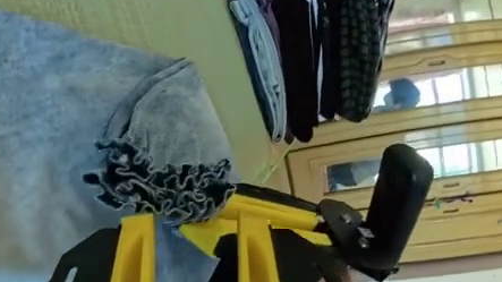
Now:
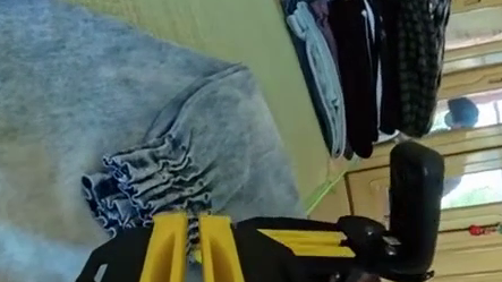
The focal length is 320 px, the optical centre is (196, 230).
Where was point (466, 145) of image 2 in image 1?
[404, 124]
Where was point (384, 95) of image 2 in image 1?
[325, 81]
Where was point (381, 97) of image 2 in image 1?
[321, 83]
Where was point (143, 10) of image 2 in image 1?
[86, 8]
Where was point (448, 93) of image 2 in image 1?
[387, 74]
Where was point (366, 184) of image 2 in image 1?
[305, 163]
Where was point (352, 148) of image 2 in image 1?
[293, 133]
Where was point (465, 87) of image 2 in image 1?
[404, 69]
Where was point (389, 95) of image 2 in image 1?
[329, 81]
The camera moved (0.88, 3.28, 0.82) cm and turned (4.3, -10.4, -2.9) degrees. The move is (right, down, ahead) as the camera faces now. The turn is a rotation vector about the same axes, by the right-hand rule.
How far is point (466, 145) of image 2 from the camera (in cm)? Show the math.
In image 1: (404, 124)
Lens distortion: too large to triangulate
Depth by eye ≈ 139.0 cm
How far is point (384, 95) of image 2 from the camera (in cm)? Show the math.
In image 1: (325, 81)
Lens distortion: too large to triangulate
Depth by eye ≈ 82.1 cm
